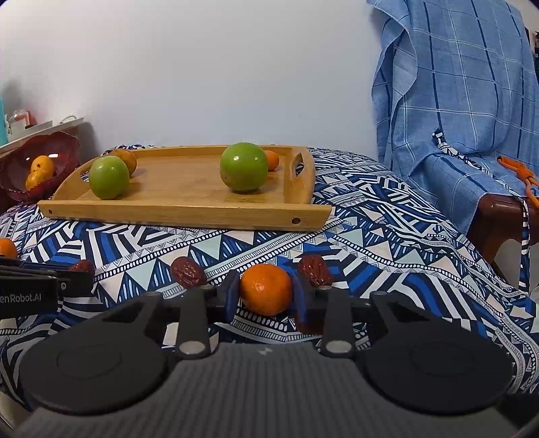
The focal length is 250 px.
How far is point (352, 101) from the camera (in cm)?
64.0
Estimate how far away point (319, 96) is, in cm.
63.7
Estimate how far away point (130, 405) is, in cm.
3.4
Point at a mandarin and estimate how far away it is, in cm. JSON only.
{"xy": [266, 290], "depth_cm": 12.8}
